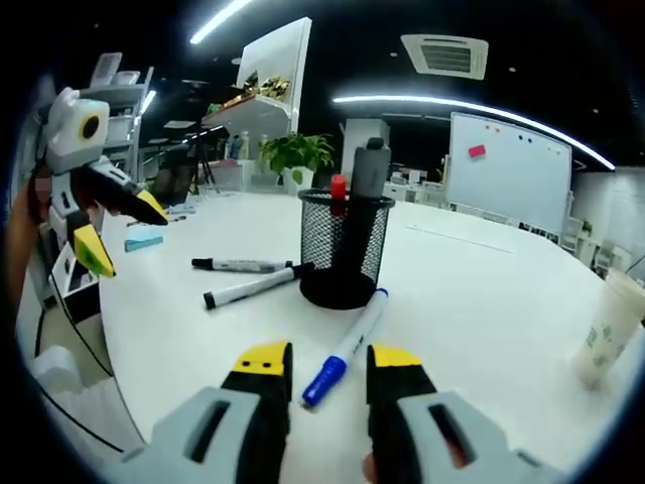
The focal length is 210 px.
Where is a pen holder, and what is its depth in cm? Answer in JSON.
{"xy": [344, 231], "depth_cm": 16.1}
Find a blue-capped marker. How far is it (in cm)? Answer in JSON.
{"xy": [335, 367], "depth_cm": 10.9}
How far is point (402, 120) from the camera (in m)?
4.85
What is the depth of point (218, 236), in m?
0.35
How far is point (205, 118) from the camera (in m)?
1.13
